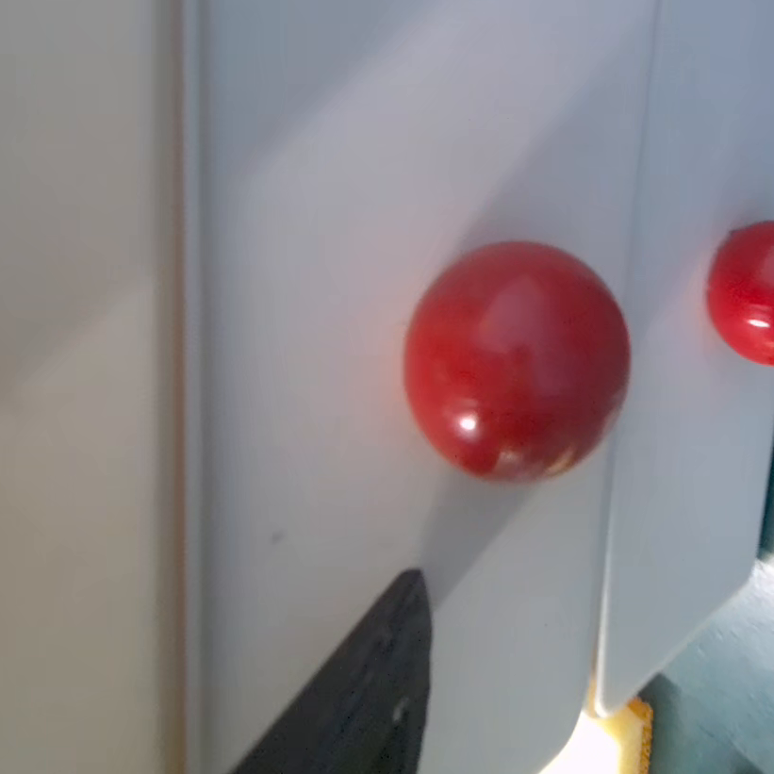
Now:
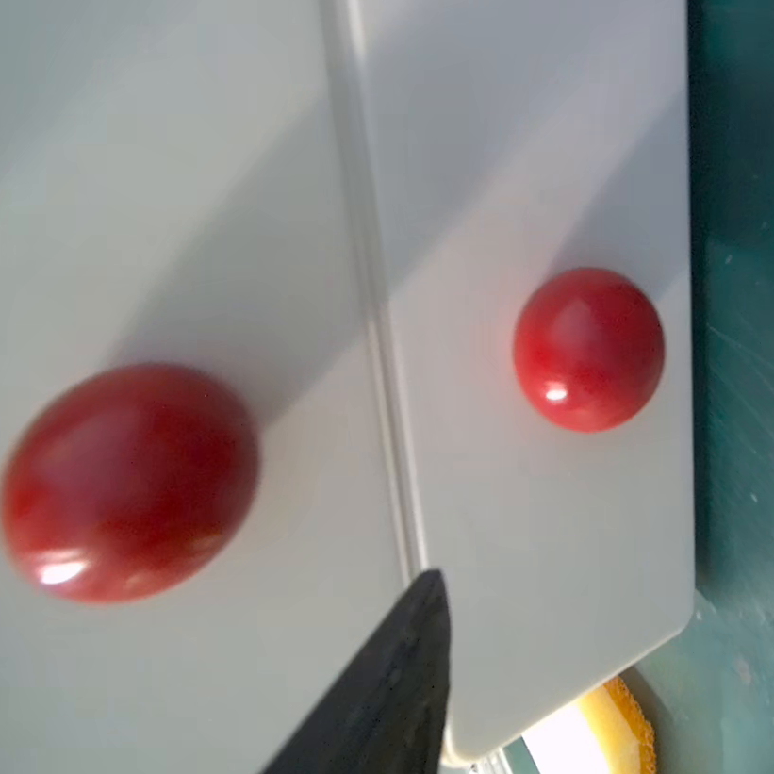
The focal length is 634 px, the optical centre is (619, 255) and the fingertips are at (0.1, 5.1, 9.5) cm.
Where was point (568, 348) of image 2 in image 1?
out of view
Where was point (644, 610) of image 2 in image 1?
[717, 568]
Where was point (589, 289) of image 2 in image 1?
out of view
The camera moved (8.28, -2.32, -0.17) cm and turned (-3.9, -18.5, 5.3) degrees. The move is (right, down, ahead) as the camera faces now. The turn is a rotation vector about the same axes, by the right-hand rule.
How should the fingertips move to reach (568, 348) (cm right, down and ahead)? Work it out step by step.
In image 1: out of view, so can't triangulate
Estimated depth ≈ 12.3 cm
Right of the camera = (x - centre x) * depth / focal length = (568 - 619) * 12.3 / 634 = -1.0 cm
Down from the camera = (y - centre y) * depth / focal length = (348 - 255) * 12.3 / 634 = 1.8 cm
From the fingertips = (right, down, depth) - fingertips = (-1.0, 1.8, 12.3) - (0.1, 5.1, 9.5) = (-1.1, -3.3, 2.8) cm
Would the fingertips close on that exact spot? no
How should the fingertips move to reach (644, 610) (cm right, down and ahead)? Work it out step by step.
In image 1: (717, 568)
Lens distortion: small
With the camera's turn undone = (717, 568) rotated by (3.9, 18.5, -5.3) degrees = (969, 528)
Disparity in x = 969 - 644 = 325 px
Pixels from centre = 969 - 619 = 350 px
Depth = (focal length * move right - pixels from centre * move ahead) / disparity = (634 * 8.28 - 350 * (-0.17)) / 325 = (5249.52 - (-59.5)) / 325 = 5309.02 / 325 = 16.3 cm
Right of the camera ≈ 0.7 cm
Down from the camera ≈ 8.5 cm
From the fingertips = (right, down, depth) - fingertips = (0.7, 8.5, 16.3) - (0.1, 5.1, 9.5) = (0.6, 3.4, 6.8) cm
Would the fingertips close on that exact spot? no
